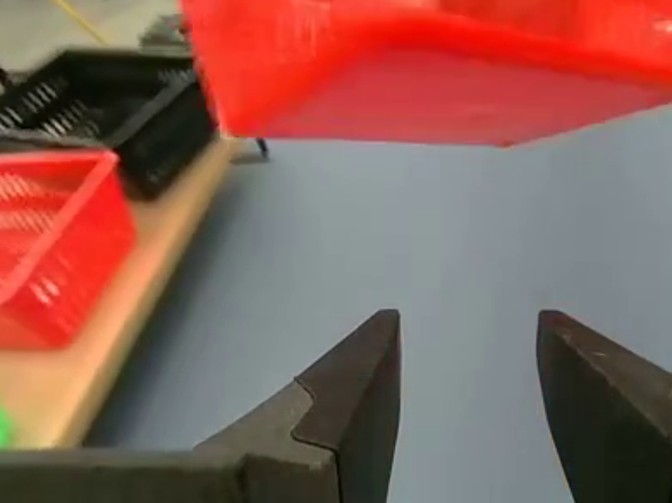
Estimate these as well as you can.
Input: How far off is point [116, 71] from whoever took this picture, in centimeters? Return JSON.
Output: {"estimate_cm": 45.0}
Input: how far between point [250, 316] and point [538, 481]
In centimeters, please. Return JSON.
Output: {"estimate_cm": 20.2}
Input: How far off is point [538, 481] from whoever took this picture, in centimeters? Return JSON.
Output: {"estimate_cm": 24.9}
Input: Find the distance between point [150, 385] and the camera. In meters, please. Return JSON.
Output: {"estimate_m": 0.351}
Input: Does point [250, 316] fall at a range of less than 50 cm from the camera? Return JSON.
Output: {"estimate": true}
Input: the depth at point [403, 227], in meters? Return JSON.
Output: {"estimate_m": 0.393}
